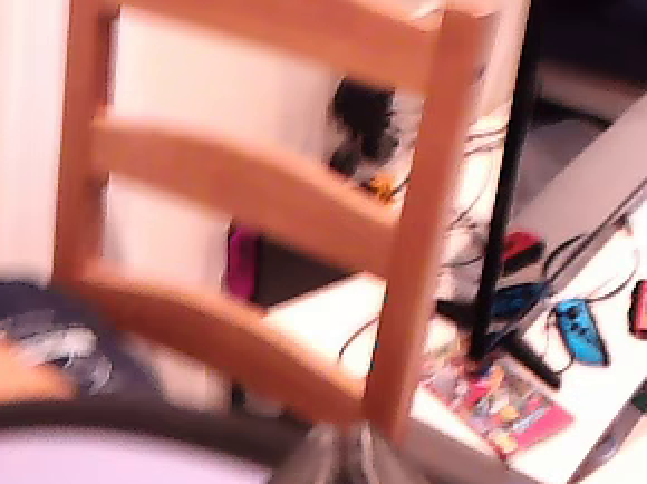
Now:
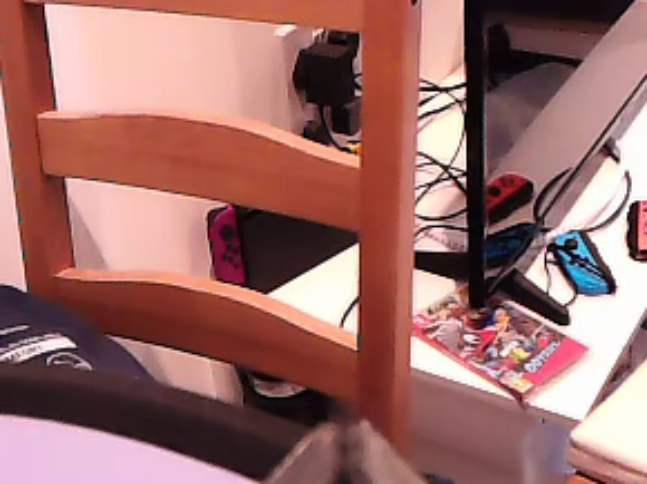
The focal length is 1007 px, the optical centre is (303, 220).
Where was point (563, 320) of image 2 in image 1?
[554, 386]
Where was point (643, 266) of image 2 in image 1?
[640, 344]
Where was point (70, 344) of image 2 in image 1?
[92, 336]
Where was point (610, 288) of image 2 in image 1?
[604, 361]
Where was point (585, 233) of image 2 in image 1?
[588, 302]
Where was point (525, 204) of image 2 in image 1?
[534, 262]
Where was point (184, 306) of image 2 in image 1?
[199, 325]
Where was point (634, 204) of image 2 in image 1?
[640, 281]
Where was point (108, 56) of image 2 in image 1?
[162, 62]
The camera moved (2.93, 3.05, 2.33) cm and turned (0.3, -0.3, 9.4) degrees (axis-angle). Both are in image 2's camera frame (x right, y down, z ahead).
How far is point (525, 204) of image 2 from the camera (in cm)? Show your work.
Match in image 1: (534, 262)
Lens distortion: small
Without the rotation = (534, 262) rotated by (-0.3, 0.3, -9.4) degrees = (544, 229)
Parallax in y = 229 - 204 = 25 px
Pixels from centre = 229 - 220 = 9 px
Depth = (focal length × move down - pixels from centre × move ahead) / parallax = (1007 × 3.05 - 9 × 2.33) / 25 = (3071.35 - 20.97) / 25 = 3050.38 / 25 = 122.0 cm
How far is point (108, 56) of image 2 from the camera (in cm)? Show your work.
Match in image 1: (162, 62)
Lens distortion: small
Without the rotation = (162, 62) rotated by (-0.3, 0.3, -9.4) degrees = (144, 92)
Parallax in x = 144 - 108 = 36 px
Pixels from centre = 144 - 303 = -159 px
Depth = (focal length × move right - pixels from centre × move ahead) / parallax = (1007 × 2.93 - (-159) × 2.33) / 36 = (2950.51 - (-370.47)) / 36 = 3320.98 / 36 = 92.2 cm
